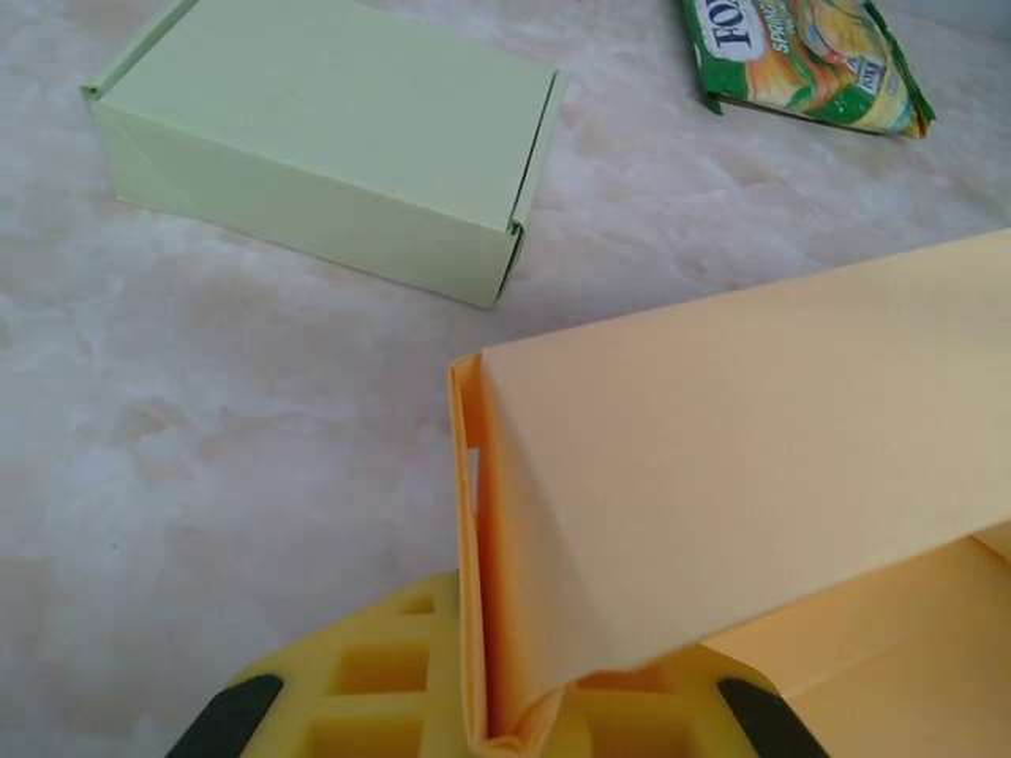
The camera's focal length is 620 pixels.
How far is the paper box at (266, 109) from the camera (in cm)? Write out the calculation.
Real span ≈ 14.9 cm
Endpoints: (112, 64), (535, 189)
Span in the image = √((535 - 112)² + (189 - 64)²) = 441 px
Distance from the camera = focal length × real span / span in the image = 620 × 14.9 / 441 = 20.9 cm
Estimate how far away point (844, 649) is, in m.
0.16
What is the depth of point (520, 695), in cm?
6.1
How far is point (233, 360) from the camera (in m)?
0.21
